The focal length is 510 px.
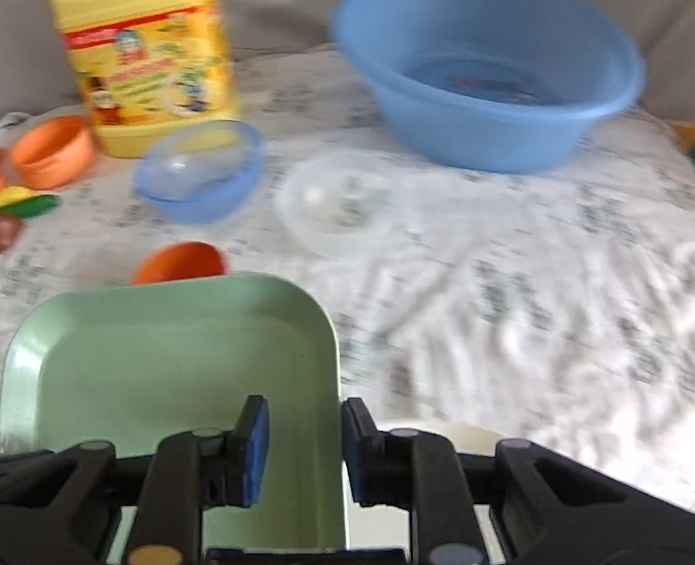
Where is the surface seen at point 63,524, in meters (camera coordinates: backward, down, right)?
(-0.057, 0.034, -0.039)

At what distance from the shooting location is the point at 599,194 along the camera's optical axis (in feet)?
1.286

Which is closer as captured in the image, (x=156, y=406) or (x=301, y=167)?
(x=156, y=406)

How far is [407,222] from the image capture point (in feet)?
1.258

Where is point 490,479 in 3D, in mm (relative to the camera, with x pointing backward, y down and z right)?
(-89, 37, 28)

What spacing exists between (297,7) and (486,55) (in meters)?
0.215

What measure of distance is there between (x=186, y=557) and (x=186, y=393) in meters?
0.117

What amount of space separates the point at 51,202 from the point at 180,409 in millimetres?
367

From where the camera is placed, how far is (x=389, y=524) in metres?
0.213

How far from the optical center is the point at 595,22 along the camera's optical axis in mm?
406

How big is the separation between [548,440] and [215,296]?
19.9cm

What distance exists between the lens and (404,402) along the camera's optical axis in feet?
0.946

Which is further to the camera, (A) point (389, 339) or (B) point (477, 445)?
(A) point (389, 339)

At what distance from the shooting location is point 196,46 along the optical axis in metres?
0.389

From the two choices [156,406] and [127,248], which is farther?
[127,248]

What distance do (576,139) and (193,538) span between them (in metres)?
0.416

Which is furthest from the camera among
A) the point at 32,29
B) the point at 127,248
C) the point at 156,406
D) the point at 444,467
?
the point at 32,29

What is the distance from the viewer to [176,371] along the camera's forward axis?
0.170 meters

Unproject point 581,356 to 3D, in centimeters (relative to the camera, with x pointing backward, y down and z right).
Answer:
(-29.7, 4.6, 14.8)

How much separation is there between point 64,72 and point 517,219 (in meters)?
0.575

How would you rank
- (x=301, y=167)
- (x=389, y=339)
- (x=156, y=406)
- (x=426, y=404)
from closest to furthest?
(x=156, y=406)
(x=426, y=404)
(x=389, y=339)
(x=301, y=167)

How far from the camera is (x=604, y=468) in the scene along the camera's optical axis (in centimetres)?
24.6

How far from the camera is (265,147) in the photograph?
0.452m
